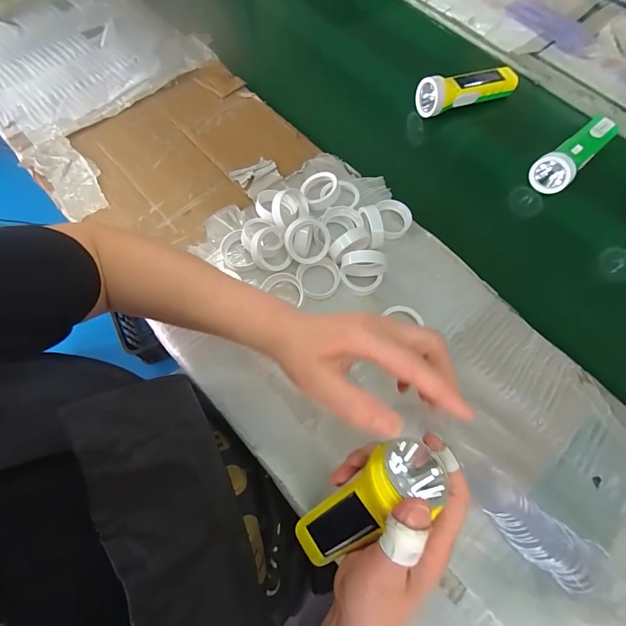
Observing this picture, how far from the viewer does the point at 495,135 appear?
593 mm

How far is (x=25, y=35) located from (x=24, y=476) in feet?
2.54

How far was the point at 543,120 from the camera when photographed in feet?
1.92

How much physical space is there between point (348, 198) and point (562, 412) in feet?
1.20

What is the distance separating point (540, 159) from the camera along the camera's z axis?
48.3 centimetres

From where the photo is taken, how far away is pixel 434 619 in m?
0.31

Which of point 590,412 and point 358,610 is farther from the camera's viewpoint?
point 590,412

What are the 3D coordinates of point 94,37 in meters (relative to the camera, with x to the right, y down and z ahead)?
(-0.371, -0.468, 0.579)

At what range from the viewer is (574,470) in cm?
35.9

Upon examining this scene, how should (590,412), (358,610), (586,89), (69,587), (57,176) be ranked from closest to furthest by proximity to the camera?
(69,587)
(358,610)
(590,412)
(57,176)
(586,89)

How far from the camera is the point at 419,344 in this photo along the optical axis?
0.23 metres

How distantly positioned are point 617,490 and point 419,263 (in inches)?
12.56

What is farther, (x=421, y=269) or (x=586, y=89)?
(x=586, y=89)

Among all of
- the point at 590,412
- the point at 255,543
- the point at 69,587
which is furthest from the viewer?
the point at 590,412

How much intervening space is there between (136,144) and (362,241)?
0.37 meters

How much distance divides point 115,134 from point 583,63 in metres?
0.81

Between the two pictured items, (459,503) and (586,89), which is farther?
(586,89)

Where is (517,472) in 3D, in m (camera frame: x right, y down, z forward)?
(0.211, 0.164, 0.351)

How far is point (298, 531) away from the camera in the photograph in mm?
312

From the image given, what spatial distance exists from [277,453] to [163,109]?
528mm

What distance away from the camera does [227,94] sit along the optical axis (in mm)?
549

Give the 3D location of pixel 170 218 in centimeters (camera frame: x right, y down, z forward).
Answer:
(-19.1, -12.7, 45.7)

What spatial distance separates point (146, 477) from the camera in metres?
0.19
